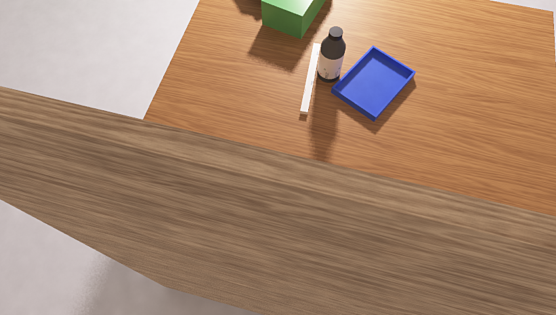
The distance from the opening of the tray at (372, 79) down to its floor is 0.6 inches.
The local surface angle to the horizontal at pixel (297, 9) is 0°.
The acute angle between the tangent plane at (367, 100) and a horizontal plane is 0°.
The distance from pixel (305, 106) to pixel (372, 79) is 7.4 inches.
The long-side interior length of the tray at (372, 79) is 6.3 inches.
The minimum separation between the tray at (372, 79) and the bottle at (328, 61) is 0.4 inches.
